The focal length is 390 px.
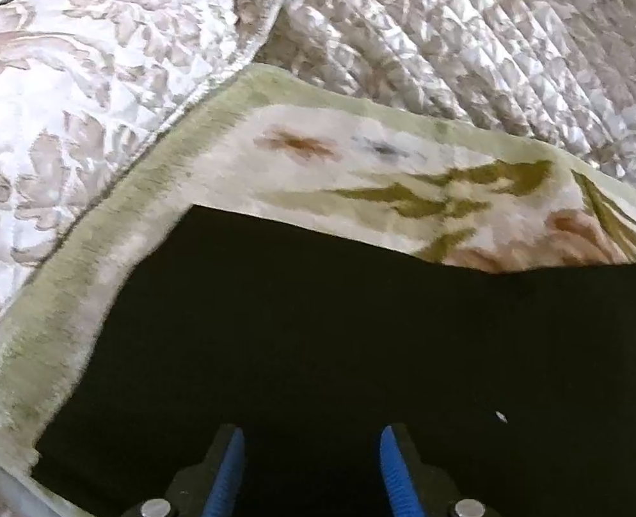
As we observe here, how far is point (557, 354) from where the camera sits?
6.76 inches

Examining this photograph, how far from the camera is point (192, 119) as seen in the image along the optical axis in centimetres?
31.3

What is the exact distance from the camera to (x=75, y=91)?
20.8 cm

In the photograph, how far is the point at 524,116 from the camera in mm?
431

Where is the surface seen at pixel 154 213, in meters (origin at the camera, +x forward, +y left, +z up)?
(0.225, 0.099, 0.030)

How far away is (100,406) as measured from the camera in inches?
5.19

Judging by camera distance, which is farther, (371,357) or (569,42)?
(569,42)

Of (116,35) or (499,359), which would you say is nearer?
(499,359)

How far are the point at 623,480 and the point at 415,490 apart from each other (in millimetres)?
133

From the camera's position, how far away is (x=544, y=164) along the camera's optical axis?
36.2cm

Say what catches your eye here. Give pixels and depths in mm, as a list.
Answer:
- black pants [417,375]: 160 mm

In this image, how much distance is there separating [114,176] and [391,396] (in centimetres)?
23.0

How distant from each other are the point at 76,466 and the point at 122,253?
0.118 metres

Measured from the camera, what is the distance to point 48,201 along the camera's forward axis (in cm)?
19.7

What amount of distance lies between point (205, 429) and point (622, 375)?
0.210m

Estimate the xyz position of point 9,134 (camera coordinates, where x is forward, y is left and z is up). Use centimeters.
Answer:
(16.9, 17.5, 8.2)

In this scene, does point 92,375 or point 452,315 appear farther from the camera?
point 452,315

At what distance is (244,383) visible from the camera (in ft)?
0.486
